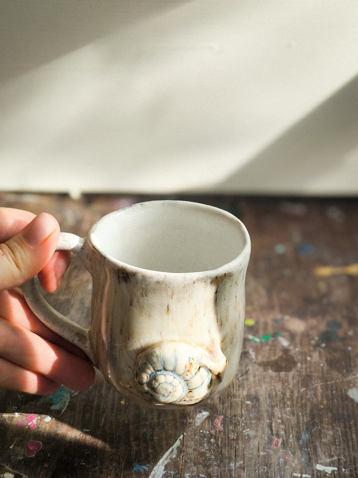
- So which is larger, the snail shell spiral or else the mug rim?
- The mug rim
- Test: the mug handle width greater than 2.2 centimetres?
- Yes
